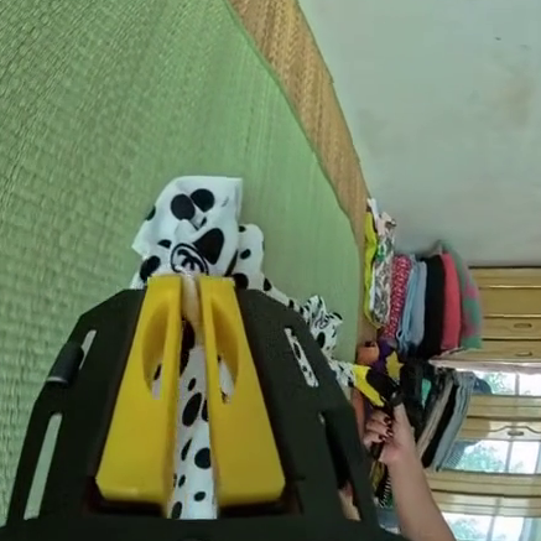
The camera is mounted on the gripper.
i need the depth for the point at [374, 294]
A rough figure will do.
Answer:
Approximately 1226 mm.
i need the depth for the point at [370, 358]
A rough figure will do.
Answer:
Approximately 1084 mm.
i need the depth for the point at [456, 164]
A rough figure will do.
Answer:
Approximately 1129 mm.
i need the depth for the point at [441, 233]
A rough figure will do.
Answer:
Approximately 1632 mm.
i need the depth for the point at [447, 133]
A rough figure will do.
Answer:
Approximately 996 mm.
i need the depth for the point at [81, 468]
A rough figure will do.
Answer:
Approximately 56 mm.
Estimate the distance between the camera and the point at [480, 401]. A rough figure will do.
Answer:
Approximately 1703 mm.
